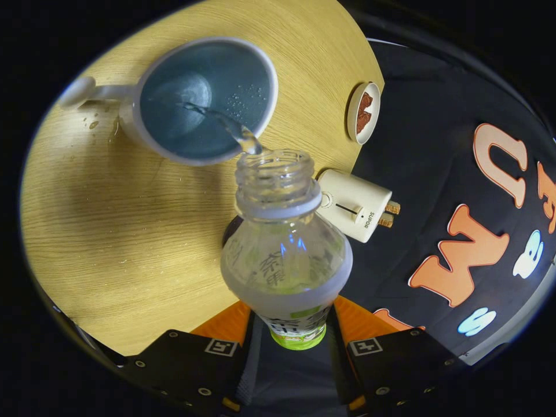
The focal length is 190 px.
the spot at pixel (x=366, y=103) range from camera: 0.39 m
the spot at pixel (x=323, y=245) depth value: 0.08 m
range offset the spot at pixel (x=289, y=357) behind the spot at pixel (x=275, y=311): 0.65 m
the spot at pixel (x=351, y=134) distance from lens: 0.40 m
